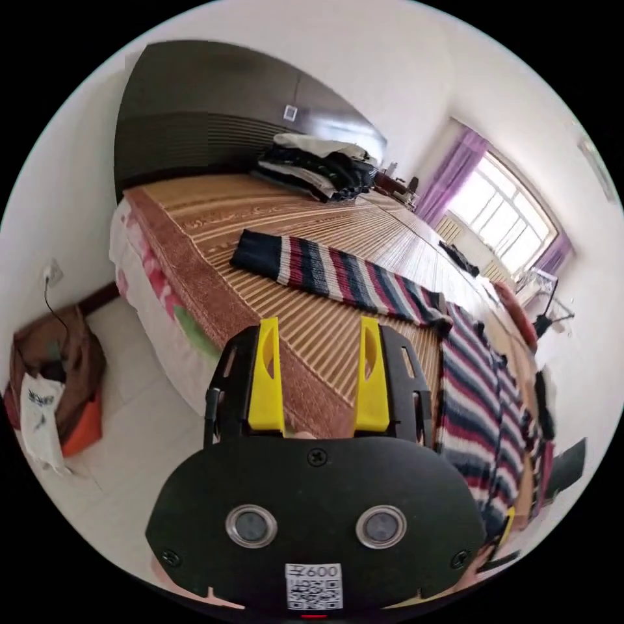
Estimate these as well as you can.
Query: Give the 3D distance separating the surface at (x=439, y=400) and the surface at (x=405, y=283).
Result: Roughly 0.345 meters.
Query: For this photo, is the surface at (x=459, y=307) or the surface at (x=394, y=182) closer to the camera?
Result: The surface at (x=459, y=307).
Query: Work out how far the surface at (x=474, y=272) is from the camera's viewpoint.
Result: Roughly 1.509 meters.
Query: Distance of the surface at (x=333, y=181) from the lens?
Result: Roughly 0.731 meters.
